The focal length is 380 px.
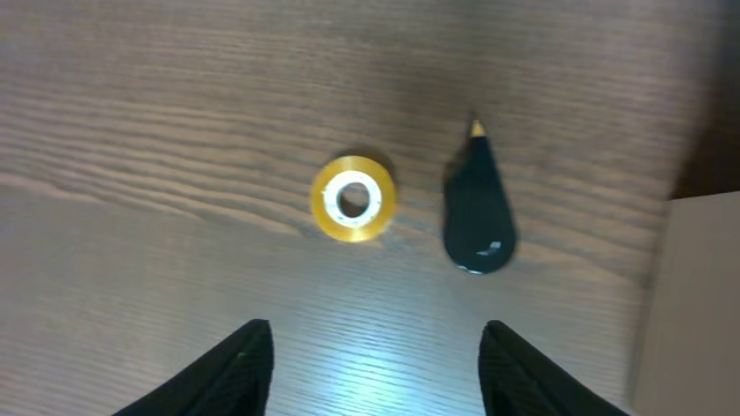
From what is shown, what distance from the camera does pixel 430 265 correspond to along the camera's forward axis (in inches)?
9.89

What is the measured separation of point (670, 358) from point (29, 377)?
440mm

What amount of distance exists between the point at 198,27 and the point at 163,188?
12.6 centimetres

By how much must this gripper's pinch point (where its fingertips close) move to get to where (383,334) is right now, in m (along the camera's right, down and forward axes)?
(0.008, 0.051, 0.157)

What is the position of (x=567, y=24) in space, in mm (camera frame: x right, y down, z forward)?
(130, -123, 249)

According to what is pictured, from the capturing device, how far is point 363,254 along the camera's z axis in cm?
25.7

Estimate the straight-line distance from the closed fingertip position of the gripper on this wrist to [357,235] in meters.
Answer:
0.15

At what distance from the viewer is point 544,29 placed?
0.25m

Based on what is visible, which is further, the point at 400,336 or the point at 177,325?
the point at 177,325

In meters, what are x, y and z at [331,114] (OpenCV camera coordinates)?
(-0.030, -0.066, 0.266)

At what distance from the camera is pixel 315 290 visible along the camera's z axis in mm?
260

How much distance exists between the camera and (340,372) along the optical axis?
0.26m

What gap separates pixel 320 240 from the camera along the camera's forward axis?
0.26 m

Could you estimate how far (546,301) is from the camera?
0.24 m

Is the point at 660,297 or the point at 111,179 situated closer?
the point at 660,297

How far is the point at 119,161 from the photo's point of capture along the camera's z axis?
0.28m

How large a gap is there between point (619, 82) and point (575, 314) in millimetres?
154

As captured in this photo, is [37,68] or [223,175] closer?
[223,175]

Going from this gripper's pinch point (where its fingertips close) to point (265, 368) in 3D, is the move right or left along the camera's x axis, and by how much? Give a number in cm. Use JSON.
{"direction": "left", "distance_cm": 2.6}

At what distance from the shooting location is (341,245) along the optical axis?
260 millimetres

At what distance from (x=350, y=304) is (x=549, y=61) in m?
0.21

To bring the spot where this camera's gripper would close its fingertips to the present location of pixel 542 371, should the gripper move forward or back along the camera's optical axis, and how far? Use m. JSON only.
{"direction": "back", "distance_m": 0.028}

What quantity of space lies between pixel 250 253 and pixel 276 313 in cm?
4.6

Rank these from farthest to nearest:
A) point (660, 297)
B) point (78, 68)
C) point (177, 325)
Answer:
point (78, 68), point (177, 325), point (660, 297)

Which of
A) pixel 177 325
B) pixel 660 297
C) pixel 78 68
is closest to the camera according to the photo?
pixel 660 297

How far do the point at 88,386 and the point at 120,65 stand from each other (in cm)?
24.6

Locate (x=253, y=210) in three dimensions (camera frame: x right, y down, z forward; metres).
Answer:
(-0.086, 0.002, 0.269)
